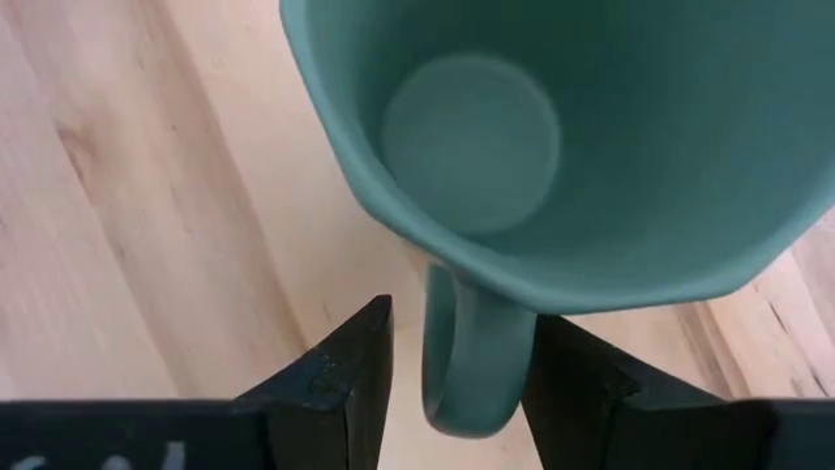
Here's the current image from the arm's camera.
| side shift to align with the dull green mug @ x=583, y=141 | 4 cm right |
| the dull green mug @ x=583, y=141 distance along gripper axis | 4 cm |
| the dull green mug @ x=583, y=141 up/down from approach axis (gripper frame) | 4 cm up |
